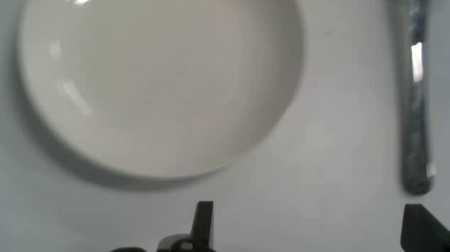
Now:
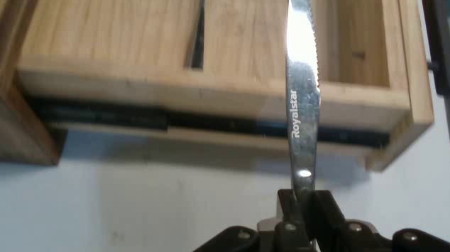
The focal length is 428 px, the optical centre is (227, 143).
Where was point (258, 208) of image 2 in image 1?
out of view
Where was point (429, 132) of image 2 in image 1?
out of view
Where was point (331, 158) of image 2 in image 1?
out of view
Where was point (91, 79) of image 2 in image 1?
out of view
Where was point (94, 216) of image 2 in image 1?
out of view
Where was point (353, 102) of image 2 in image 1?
out of view
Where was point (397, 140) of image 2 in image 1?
out of view
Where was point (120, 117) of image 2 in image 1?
out of view
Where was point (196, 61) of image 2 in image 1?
out of view
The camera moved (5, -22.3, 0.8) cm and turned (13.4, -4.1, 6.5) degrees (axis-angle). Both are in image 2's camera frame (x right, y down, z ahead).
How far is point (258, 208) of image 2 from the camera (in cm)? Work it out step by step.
Same point in image 1: out of view, so can't triangulate
Depth ≈ 40.3 cm
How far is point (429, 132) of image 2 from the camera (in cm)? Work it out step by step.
Same point in image 1: out of view, so can't triangulate
Depth ≈ 45.0 cm
